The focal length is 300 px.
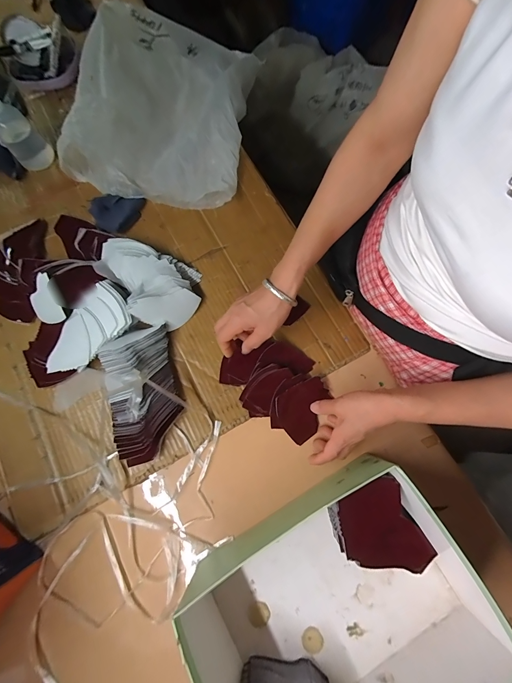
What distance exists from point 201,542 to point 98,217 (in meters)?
0.566

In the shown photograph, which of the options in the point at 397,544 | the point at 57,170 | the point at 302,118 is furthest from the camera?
the point at 302,118

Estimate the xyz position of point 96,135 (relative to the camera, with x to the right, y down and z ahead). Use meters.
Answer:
(-0.267, -0.348, 0.498)

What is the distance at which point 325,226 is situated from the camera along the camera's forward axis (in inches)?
14.87

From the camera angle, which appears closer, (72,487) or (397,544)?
(397,544)

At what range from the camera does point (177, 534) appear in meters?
0.442

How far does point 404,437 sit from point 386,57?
2100 millimetres

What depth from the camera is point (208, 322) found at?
20.21 inches

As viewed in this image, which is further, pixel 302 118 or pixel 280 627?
pixel 302 118

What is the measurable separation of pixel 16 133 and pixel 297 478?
30.16 inches

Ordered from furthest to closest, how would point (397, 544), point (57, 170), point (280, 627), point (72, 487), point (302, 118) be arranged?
1. point (302, 118)
2. point (57, 170)
3. point (72, 487)
4. point (280, 627)
5. point (397, 544)

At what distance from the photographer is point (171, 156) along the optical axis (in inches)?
22.12

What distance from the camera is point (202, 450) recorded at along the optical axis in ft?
1.524

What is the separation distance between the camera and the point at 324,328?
0.500 metres

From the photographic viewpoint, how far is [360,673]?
1.308 ft

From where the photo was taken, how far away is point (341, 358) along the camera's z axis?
19.29 inches

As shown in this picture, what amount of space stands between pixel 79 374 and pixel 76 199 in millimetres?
340

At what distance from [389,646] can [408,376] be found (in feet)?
1.159

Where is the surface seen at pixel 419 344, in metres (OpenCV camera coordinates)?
(0.205, 0.003, 0.374)

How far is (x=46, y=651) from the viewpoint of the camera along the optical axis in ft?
1.322

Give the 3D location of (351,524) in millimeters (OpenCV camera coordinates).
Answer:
(117, 222, 373)

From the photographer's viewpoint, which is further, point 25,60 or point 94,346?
point 25,60

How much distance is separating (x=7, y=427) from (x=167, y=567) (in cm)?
32.3
